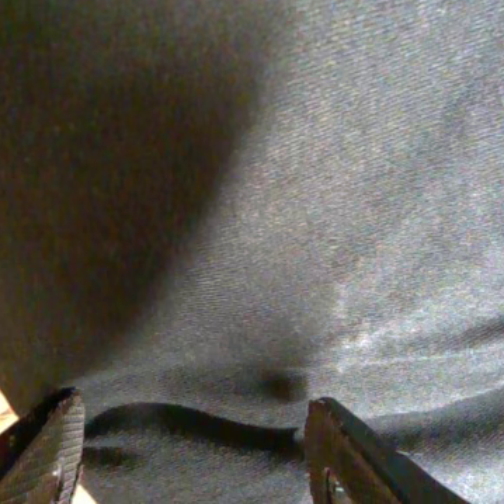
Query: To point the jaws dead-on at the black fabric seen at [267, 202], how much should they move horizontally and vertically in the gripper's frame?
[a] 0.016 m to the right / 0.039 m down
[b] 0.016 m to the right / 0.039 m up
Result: b
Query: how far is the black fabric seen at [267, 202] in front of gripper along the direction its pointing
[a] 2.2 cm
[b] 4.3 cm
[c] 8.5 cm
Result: a
